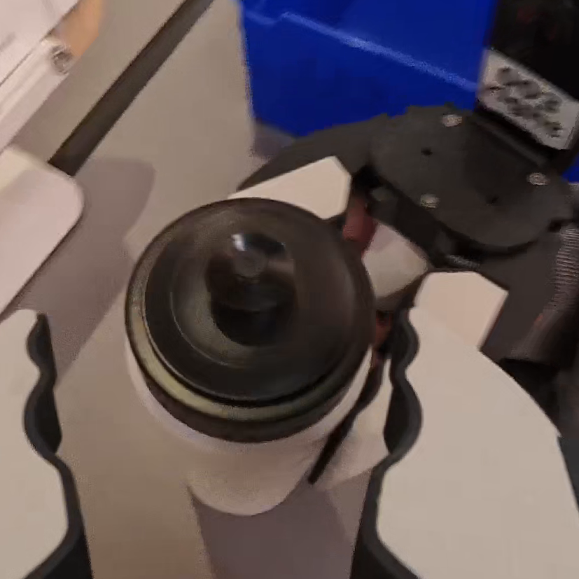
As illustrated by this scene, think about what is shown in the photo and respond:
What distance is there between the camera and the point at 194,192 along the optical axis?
0.41m

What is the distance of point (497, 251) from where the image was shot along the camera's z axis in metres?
0.21

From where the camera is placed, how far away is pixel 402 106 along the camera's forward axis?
0.36 meters

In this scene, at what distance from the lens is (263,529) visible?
1.001ft
